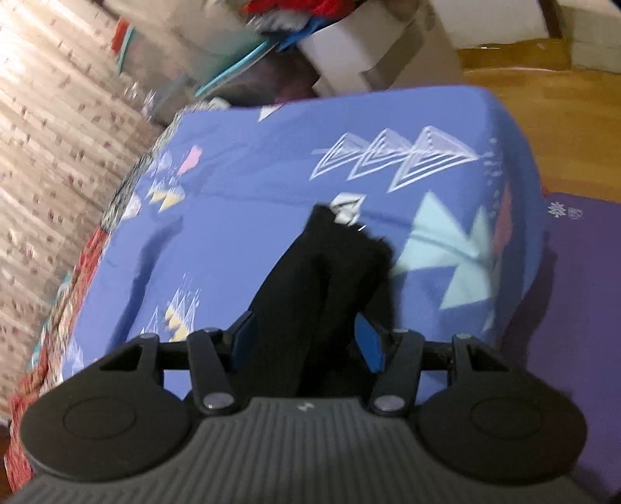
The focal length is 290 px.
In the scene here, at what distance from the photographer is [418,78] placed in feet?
1.72

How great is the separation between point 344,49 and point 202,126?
0.42 m

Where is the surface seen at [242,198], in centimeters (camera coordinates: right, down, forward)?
(-10.3, -8.7, 47.6)

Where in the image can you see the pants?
(321, 279)

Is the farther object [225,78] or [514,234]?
[225,78]

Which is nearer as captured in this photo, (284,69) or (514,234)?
(514,234)

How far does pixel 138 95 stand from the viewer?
1091 mm

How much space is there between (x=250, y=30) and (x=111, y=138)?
3.391 feet

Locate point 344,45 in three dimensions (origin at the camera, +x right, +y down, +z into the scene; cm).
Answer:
(7.4, -36.9, 42.5)

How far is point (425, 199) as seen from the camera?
258mm

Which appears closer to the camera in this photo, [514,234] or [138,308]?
[514,234]

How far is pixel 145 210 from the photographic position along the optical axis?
2.149 ft

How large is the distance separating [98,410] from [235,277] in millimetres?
343

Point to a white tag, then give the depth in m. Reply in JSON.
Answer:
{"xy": [347, 207], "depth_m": 0.315}

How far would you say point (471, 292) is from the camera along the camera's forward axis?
0.20 metres

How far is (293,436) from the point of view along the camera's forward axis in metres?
0.05

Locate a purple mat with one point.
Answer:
(574, 291)

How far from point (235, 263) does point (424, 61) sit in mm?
597

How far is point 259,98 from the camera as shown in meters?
0.65

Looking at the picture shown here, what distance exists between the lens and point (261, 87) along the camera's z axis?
607mm
